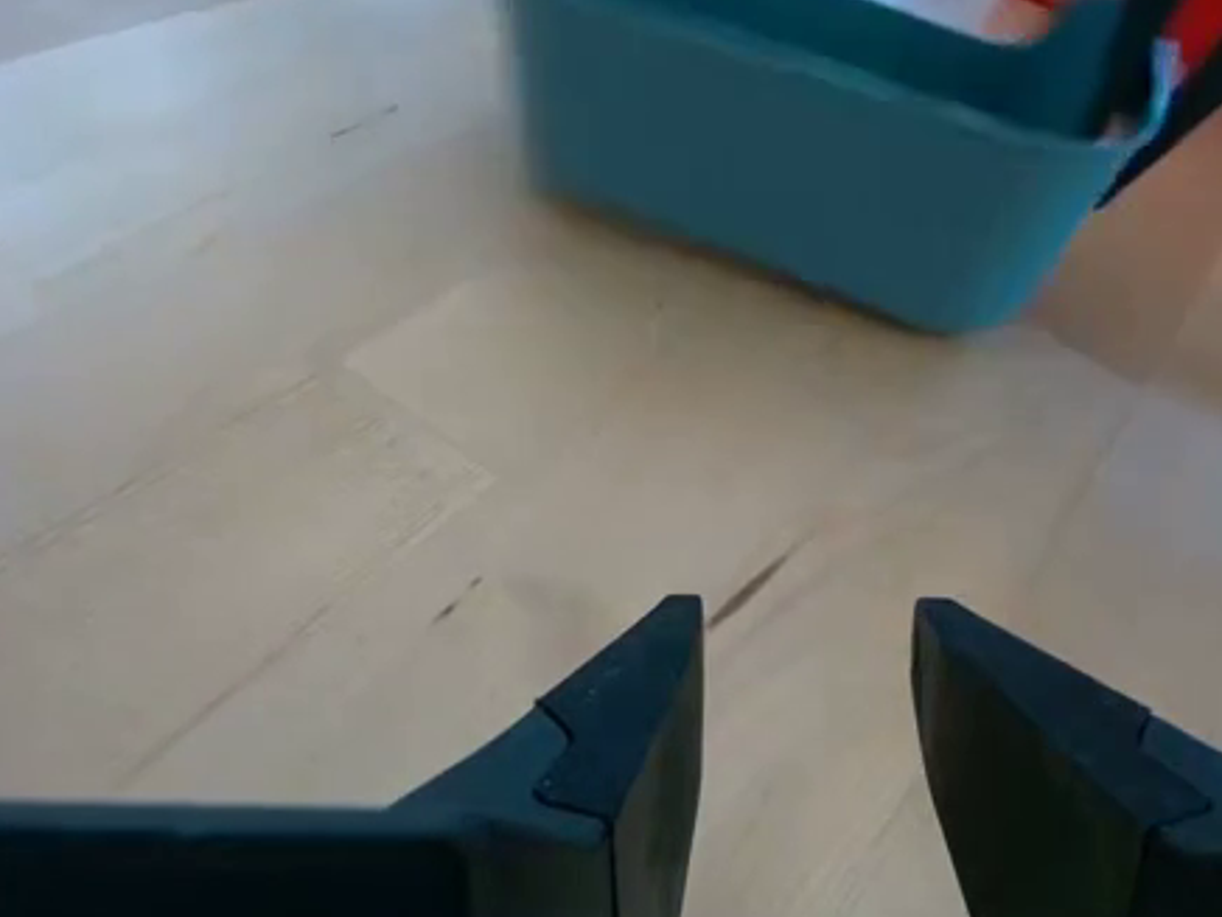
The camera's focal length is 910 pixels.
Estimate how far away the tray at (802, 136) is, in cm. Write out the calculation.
Physical size: about 13.4 cm
Edge pixels: (516, 95), (1110, 177)
Apparent size = sqrt((1110 - 516)^2 + (177 - 95)^2) = 600 px
Depth = focal length * physical size / apparent size = 910 * 13.4 / 600 = 20.3 cm
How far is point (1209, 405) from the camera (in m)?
0.235
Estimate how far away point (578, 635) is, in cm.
16.1
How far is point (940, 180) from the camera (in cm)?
18.9
